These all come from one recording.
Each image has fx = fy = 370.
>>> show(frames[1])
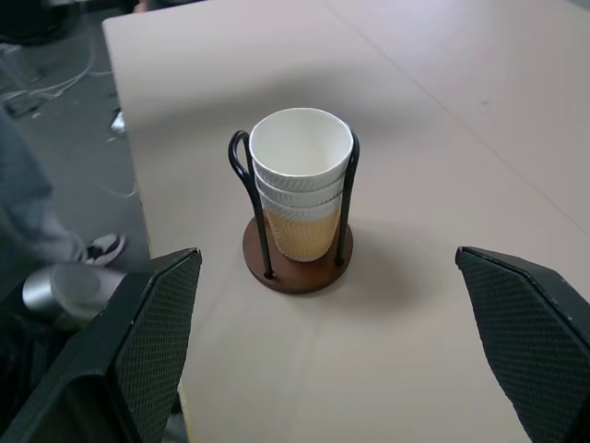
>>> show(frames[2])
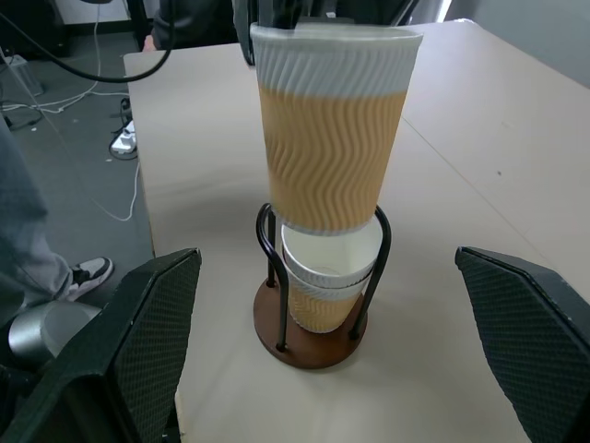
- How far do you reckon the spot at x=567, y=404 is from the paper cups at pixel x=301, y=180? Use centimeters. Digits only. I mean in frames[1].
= 18.7
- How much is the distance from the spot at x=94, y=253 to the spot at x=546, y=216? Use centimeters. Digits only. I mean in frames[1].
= 116.0
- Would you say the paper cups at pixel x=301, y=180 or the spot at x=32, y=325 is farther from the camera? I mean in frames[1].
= spot at x=32, y=325
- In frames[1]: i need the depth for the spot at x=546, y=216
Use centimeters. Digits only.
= 36.9
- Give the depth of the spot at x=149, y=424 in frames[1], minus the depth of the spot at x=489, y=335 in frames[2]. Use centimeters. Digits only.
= -2.1
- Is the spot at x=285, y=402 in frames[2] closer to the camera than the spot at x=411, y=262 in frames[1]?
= yep
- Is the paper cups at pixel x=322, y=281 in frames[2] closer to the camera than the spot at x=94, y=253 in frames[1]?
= yep
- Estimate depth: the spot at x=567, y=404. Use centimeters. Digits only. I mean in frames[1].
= 6.3
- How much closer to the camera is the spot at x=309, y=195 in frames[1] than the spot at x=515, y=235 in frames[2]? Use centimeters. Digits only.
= 16.4
